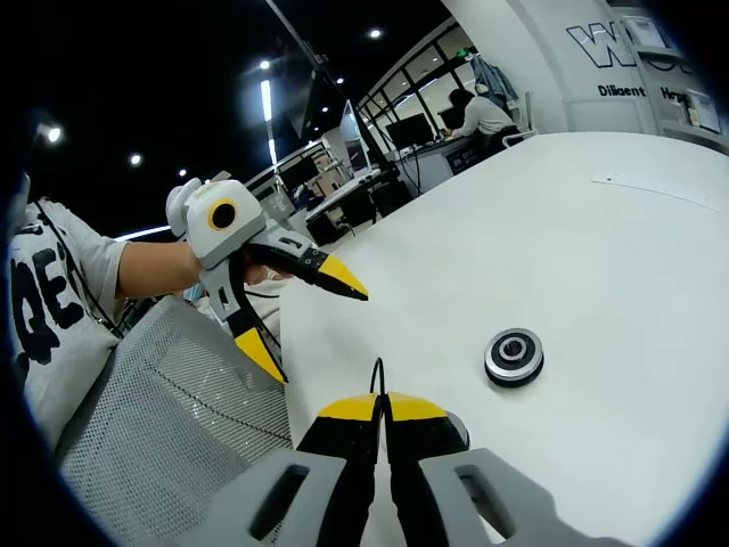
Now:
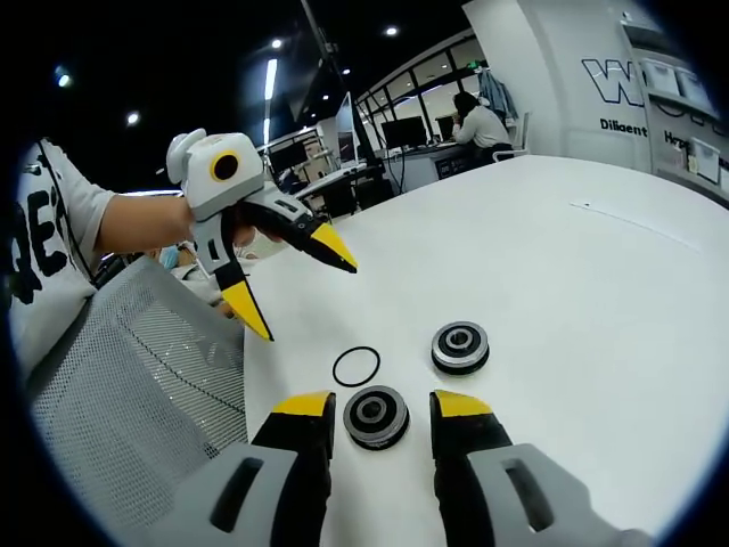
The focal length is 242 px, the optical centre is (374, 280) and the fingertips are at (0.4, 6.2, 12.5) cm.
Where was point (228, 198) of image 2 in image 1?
[232, 244]
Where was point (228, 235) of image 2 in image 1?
[238, 278]
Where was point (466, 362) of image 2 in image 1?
[522, 374]
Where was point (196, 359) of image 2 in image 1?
[234, 386]
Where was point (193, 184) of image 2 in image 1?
[194, 236]
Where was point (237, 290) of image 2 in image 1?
[249, 337]
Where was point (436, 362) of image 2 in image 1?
[491, 376]
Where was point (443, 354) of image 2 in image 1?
[497, 368]
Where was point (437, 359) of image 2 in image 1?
[492, 373]
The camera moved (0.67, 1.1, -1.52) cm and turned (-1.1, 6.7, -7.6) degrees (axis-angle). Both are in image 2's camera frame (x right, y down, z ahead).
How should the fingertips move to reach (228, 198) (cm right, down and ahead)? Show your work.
In image 1: (232, 244)
Lens distortion: too large to triangulate
Estimated depth ≈ 17.6 cm
Right of the camera ≈ -12.9 cm
Down from the camera ≈ -7.2 cm
Offset = (right, down, depth) − fingertips = (-12.9, -7.2, 17.6) − (0.4, 6.2, 12.5) = (-13.3, -13.4, 5.1) cm
Between the fingers? no
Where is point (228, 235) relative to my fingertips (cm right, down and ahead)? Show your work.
In image 1: (238, 278)
Lens distortion: too large to triangulate
Estimated depth ≈ 18.3 cm
Right of the camera ≈ -12.9 cm
Down from the camera ≈ -4.0 cm
Offset = (right, down, depth) − fingertips = (-12.9, -4.0, 18.3) − (0.4, 6.2, 12.5) = (-13.3, -10.2, 5.8) cm
Between the fingers? no
